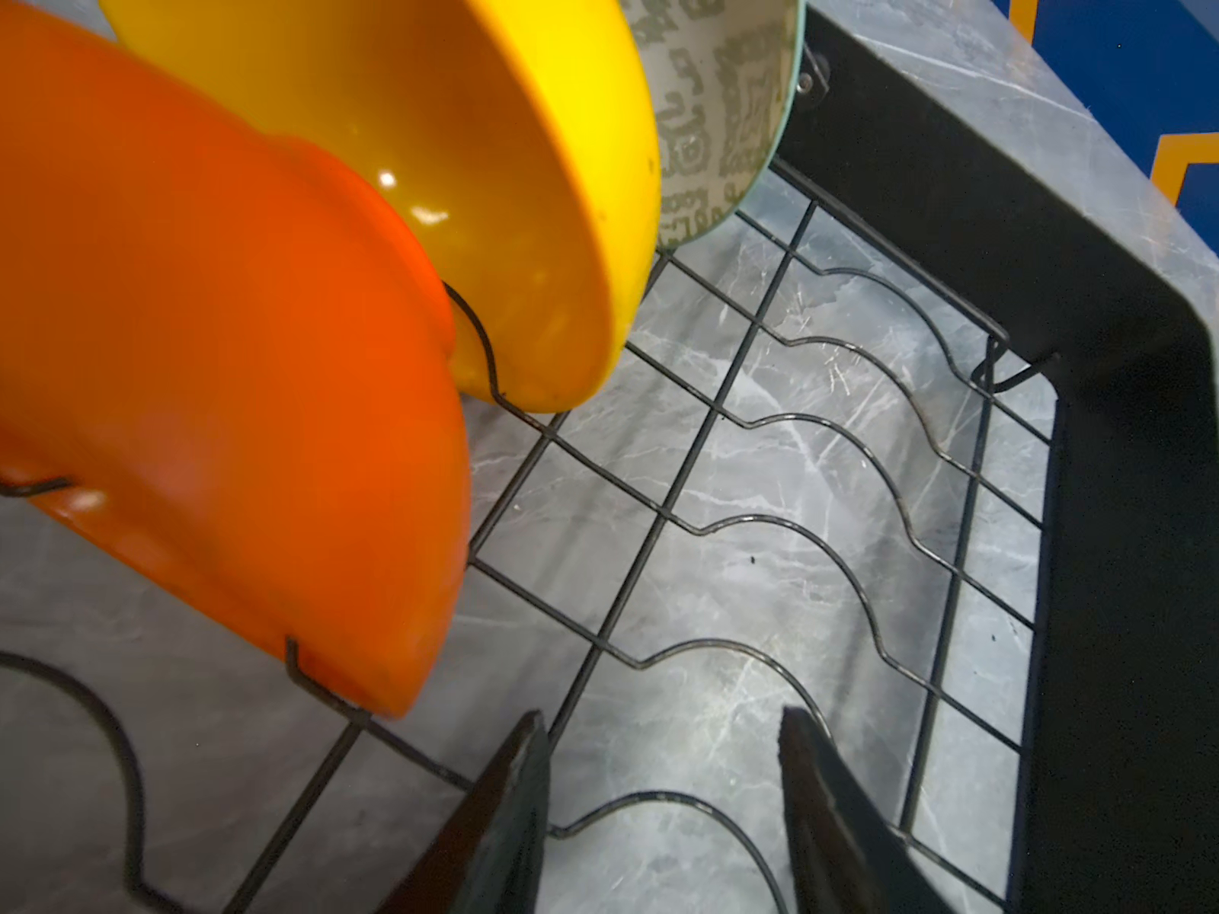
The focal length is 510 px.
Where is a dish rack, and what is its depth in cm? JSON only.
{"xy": [1015, 258], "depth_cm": 20.3}
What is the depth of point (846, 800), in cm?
7.1
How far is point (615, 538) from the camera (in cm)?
15.7
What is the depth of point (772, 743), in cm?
15.1
